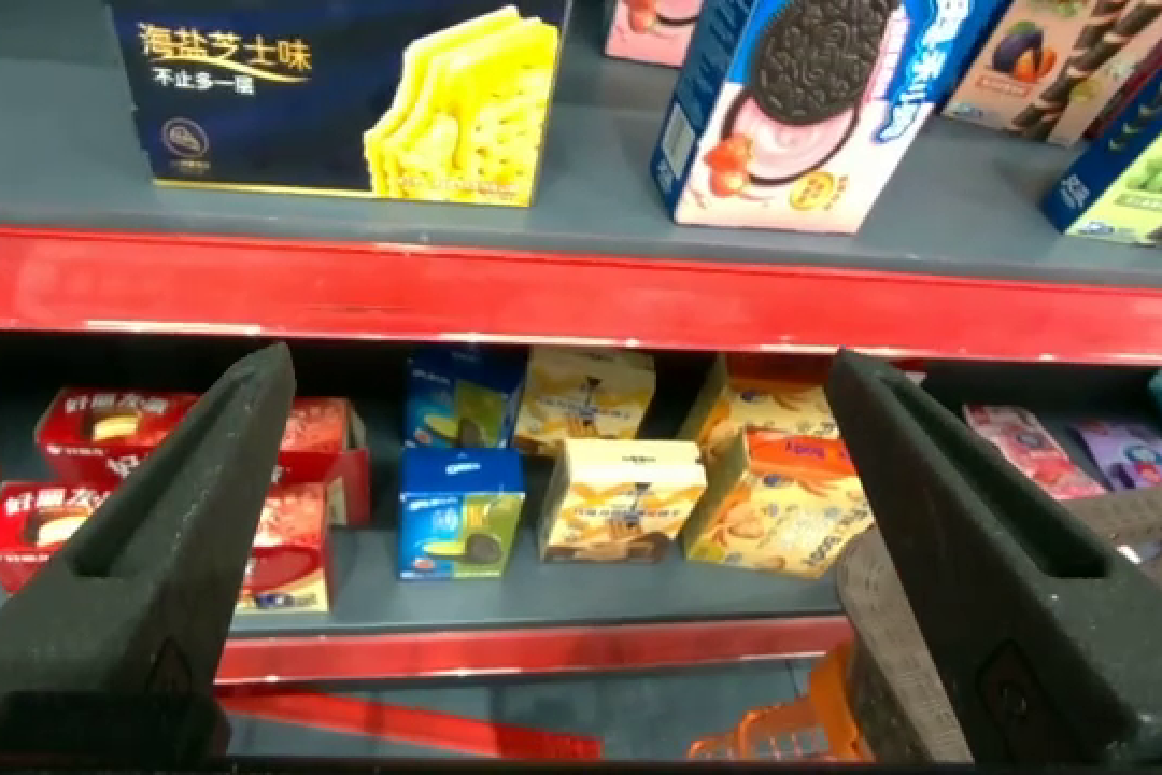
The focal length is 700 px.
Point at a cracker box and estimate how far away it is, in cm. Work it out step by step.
Location: (334, 97)
Opposite edges: (134, 103), (549, 103)
Size in pixels = 549 - 134 = 415 px
True size: about 14.6 cm
Depth = focal length * true size / size in pixels = 700 * 14.6 / 415 = 24.6 cm
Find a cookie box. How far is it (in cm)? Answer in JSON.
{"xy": [808, 106], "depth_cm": 26.8}
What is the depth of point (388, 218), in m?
0.270
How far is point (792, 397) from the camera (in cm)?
60.7
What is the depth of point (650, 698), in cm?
93.1
